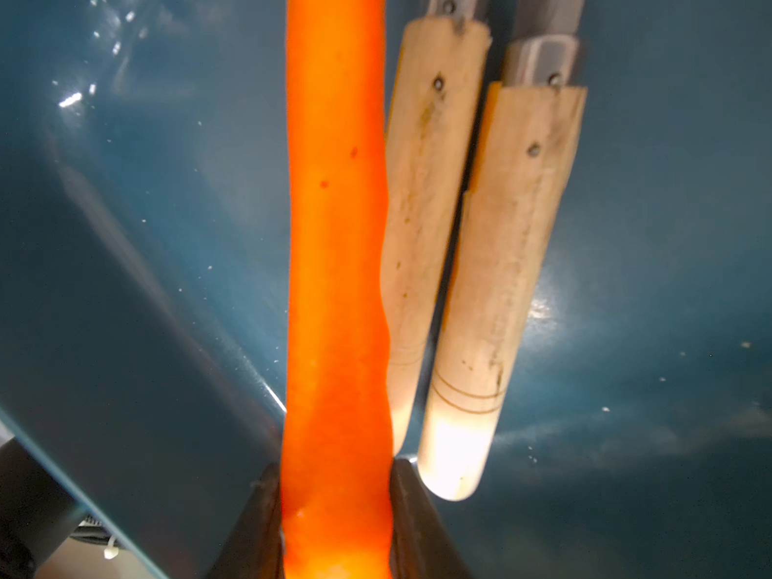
How far across, left or right, is the dark teal tray located at column 75, row 203 from the jaws? (Unit: millimeters)
left 108 mm

How much does the wrist need to advance for the fingertips to be even with the dark teal tray located at column 75, row 203? (Unit: millimeters)
70 mm

